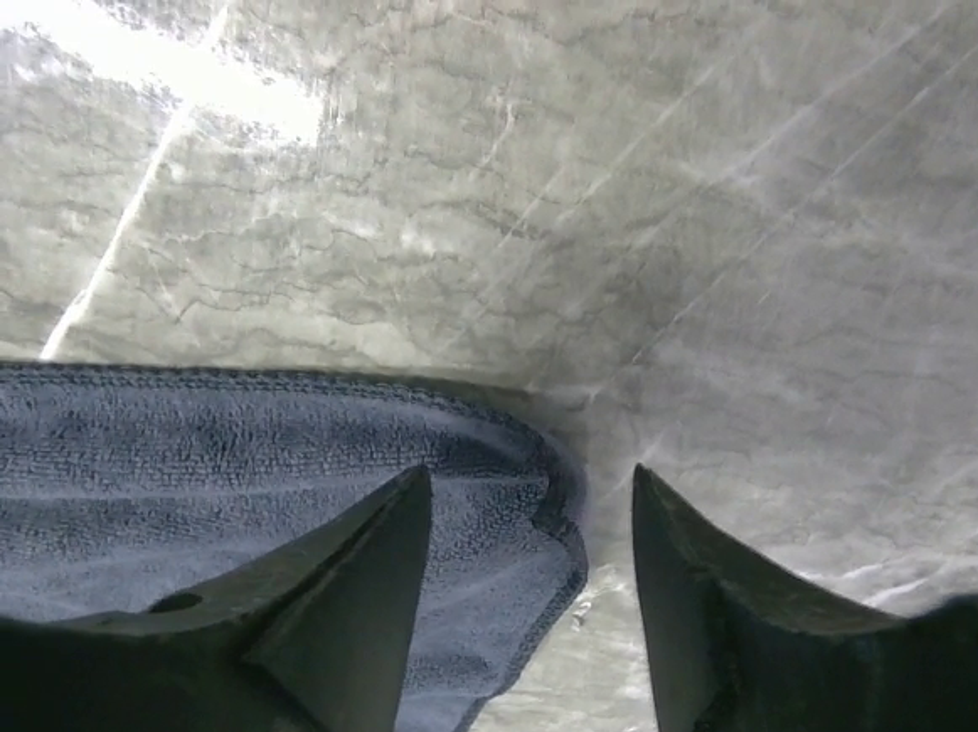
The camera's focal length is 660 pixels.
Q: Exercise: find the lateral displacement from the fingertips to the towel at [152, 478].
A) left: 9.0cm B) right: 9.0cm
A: A
